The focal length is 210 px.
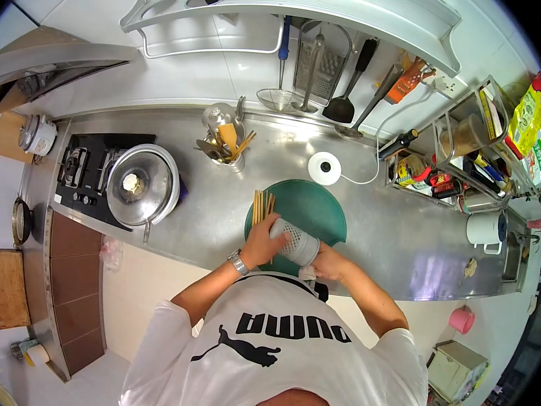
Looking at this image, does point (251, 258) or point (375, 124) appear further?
point (375, 124)

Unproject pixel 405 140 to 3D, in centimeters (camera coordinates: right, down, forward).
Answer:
(44.8, -20.9, 55.7)

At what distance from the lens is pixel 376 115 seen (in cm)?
61.3

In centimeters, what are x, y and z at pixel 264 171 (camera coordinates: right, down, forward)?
(-3.5, -17.7, 116.6)

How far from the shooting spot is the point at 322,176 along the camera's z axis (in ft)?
2.357

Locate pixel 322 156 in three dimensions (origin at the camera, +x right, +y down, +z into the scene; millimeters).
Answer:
(188, -165, 718)

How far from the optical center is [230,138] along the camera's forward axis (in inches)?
23.44

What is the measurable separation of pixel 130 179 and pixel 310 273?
55.5 centimetres

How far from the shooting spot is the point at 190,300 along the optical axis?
36.8cm

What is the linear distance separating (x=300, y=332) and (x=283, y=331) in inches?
1.02

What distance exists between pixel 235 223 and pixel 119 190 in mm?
413

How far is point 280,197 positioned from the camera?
0.718 m

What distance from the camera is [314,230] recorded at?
0.704 meters

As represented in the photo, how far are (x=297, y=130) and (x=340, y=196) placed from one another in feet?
1.471

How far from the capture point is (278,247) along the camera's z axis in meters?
0.411

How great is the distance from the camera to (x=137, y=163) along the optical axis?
0.563 m

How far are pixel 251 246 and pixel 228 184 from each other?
383 millimetres

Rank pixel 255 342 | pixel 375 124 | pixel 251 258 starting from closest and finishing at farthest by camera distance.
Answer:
pixel 255 342
pixel 251 258
pixel 375 124

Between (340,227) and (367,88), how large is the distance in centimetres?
46.8

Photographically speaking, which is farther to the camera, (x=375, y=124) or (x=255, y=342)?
(x=375, y=124)

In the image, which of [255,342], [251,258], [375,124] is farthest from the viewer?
[375,124]

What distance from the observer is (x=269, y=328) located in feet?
0.906
